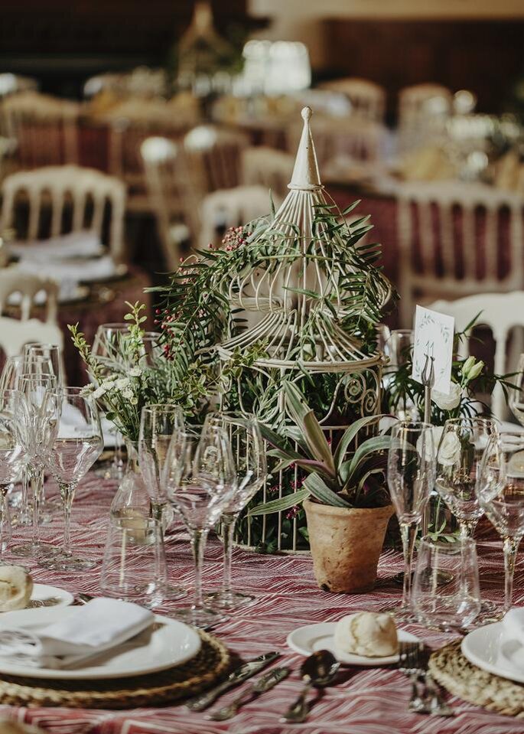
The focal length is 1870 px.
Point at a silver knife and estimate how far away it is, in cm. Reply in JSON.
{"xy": [232, 681], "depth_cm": 187.2}
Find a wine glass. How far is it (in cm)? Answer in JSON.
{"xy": [242, 494], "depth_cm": 203.3}
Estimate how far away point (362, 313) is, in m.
2.290
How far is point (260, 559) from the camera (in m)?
2.239
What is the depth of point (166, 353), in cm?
233.4
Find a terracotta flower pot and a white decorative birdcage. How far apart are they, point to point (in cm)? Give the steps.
Terracotta flower pot: pixel (346, 545), depth: about 210.6 cm
White decorative birdcage: pixel (304, 321), depth: about 231.4 cm
Gap across the image: about 26.0 cm
Depth gap = 231.4 - 210.6 = 20.8 cm
Distance = sqrt(gap across the image^2 + depth gap^2) = sqrt(26.0^2 + 20.8^2) = 33.3 cm
